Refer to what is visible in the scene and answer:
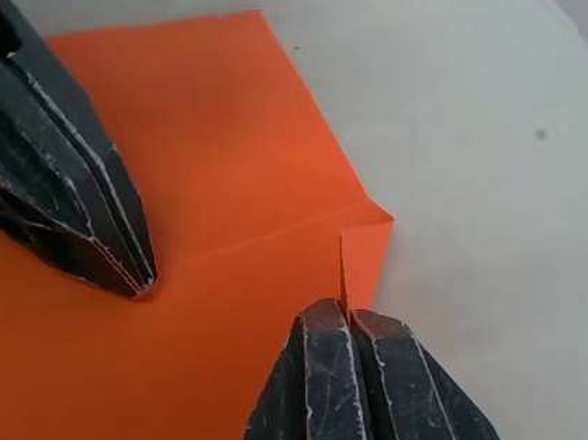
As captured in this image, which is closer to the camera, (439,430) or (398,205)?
(439,430)

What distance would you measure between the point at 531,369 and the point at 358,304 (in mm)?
43

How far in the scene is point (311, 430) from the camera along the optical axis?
2.40 inches

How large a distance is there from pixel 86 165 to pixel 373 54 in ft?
0.294

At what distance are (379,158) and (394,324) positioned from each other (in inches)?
2.68

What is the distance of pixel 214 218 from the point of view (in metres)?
0.127

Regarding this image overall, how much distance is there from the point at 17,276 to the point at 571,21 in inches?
7.73

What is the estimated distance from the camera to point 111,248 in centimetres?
10.8

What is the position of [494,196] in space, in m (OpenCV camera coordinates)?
(0.052, -0.006, 0.143)

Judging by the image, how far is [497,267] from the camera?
12.8 centimetres

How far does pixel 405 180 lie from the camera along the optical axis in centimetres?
13.7

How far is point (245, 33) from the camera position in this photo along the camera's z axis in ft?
0.522

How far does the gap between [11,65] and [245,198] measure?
5.5cm

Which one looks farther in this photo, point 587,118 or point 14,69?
point 587,118

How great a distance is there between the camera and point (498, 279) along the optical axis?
0.127 m

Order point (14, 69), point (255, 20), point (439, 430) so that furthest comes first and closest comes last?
1. point (255, 20)
2. point (14, 69)
3. point (439, 430)

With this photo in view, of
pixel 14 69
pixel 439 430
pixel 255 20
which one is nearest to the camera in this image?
pixel 439 430

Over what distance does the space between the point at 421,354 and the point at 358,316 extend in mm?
14

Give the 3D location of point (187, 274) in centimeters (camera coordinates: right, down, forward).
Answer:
(-2.3, 1.2, 11.8)

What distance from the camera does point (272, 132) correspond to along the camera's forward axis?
140 millimetres

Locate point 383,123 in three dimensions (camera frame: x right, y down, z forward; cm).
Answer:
(2.4, -2.5, 14.6)

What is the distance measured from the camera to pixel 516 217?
5.56 inches
